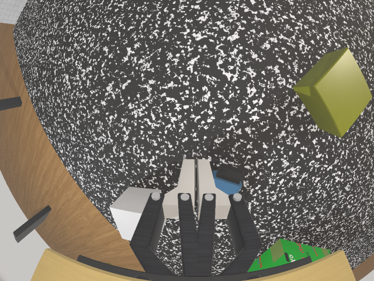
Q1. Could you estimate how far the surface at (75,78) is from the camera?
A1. 130 mm.

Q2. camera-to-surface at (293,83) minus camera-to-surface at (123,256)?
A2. -1266 mm.

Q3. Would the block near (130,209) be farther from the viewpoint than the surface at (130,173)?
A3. No.

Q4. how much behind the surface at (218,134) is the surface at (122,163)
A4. 24 mm.

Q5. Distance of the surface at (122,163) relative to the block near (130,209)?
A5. 47 mm.

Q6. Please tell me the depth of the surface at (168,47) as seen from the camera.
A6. 108 mm.

